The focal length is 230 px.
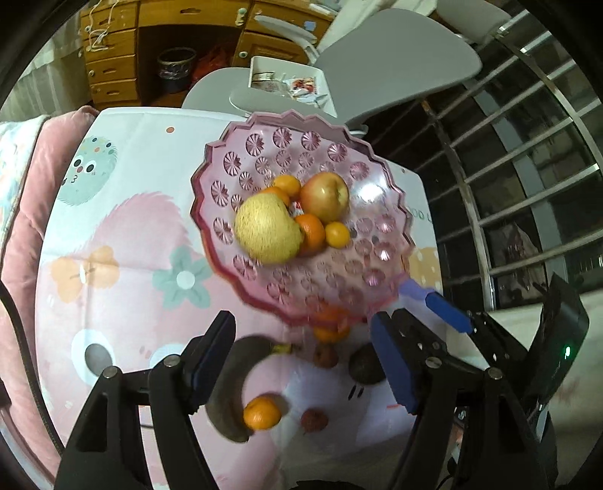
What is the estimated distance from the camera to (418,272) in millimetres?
372

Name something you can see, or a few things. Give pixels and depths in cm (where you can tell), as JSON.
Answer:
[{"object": "small red fruit", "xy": [314, 420], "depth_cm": 21.8}, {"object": "grey chair", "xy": [396, 64]}, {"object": "wooden desk", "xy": [113, 49]}, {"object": "dark banana", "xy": [230, 388], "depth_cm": 19.7}, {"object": "apple", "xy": [325, 197], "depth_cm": 25.8}, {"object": "pink scalloped fruit bowl", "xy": [332, 279], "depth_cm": 27.3}]

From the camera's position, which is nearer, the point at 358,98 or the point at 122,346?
the point at 122,346

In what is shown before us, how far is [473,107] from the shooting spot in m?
0.39

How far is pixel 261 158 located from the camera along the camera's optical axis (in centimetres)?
27.4

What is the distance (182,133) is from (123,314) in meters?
0.25

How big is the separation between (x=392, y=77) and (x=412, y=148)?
29.6cm

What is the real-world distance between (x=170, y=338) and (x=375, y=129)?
0.94m

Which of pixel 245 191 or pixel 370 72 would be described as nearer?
pixel 245 191

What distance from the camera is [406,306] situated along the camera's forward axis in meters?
0.34

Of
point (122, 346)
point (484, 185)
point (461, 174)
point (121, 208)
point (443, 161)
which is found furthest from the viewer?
point (443, 161)

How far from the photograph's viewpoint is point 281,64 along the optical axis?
580mm

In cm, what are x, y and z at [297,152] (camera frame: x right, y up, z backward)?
(-0.3, 14.3, -29.9)

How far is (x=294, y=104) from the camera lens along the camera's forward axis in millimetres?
334

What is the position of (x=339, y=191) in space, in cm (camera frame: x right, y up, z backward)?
(4.8, 7.8, -27.3)

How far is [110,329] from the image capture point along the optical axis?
0.594 ft

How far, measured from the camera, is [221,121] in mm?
301

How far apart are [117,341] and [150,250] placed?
4.42 inches
